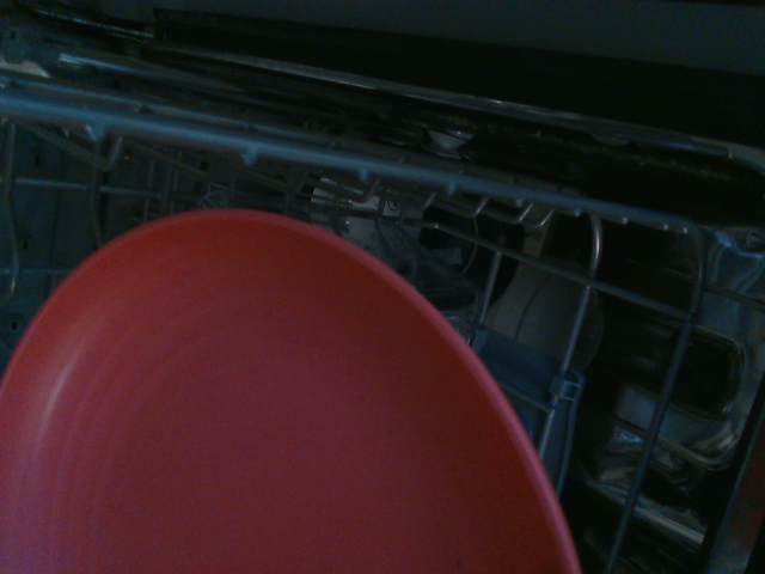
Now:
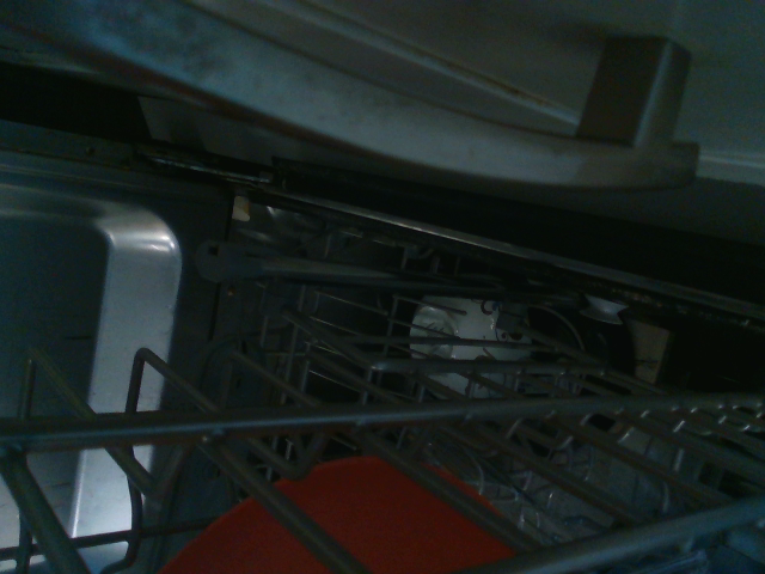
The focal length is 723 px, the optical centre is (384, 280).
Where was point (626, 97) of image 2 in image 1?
moved
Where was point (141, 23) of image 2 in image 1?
out of view
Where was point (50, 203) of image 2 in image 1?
out of view
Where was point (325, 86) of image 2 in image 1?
moved
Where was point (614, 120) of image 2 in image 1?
out of view
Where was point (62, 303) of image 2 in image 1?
out of view
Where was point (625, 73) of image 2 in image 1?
out of view
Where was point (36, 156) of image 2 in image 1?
out of view
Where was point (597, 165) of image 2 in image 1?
out of view
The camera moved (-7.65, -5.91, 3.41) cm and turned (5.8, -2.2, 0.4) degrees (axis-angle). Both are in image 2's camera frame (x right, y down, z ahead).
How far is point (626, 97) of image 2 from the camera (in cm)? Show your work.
In image 1: it moved, so can't triangulate
Depth ≈ 11.9 cm
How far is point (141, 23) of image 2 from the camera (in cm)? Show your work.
In image 1: out of view, so can't triangulate
Depth ≈ 6.3 cm
